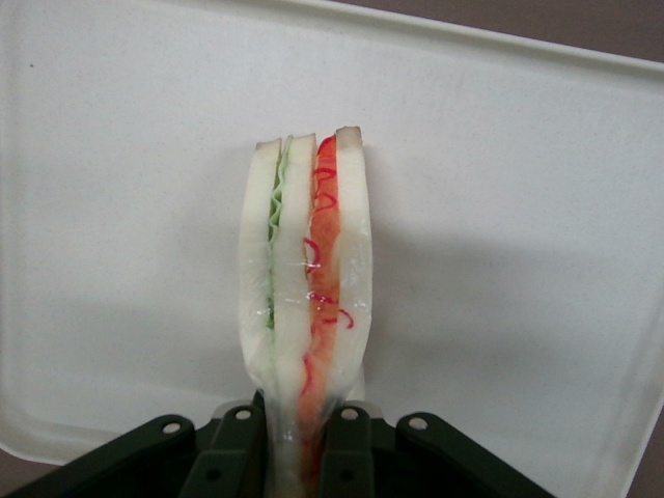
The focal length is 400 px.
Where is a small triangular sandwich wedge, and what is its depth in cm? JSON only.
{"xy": [305, 227], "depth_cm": 13.3}
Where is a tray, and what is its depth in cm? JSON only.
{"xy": [515, 149], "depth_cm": 19.7}
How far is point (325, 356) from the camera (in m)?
0.12
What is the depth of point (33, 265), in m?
0.22
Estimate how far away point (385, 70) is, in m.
0.19
